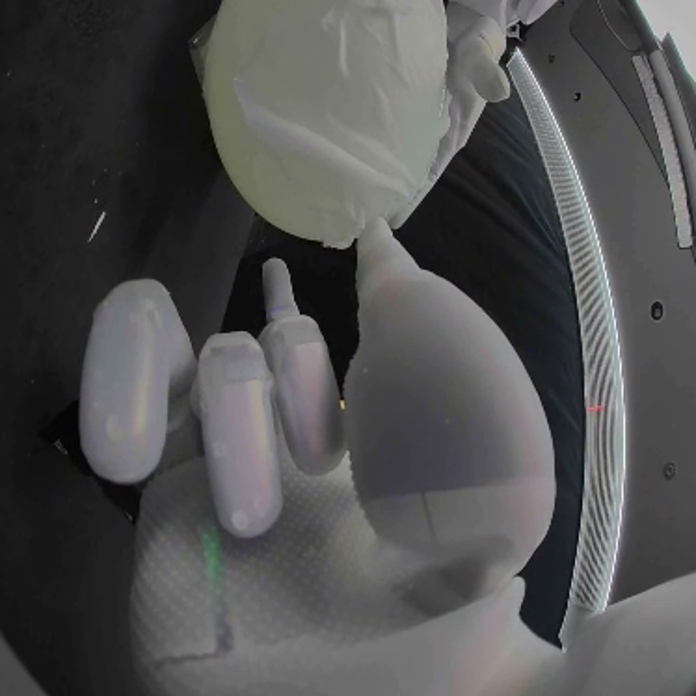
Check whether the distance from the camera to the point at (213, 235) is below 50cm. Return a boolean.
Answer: true
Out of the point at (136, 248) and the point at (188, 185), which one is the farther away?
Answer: point at (188, 185)
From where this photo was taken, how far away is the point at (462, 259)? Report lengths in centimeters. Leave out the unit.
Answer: 88.7
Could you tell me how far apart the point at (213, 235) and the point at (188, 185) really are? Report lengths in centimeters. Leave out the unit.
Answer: 7.7
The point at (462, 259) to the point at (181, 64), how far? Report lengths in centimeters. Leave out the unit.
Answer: 98.0
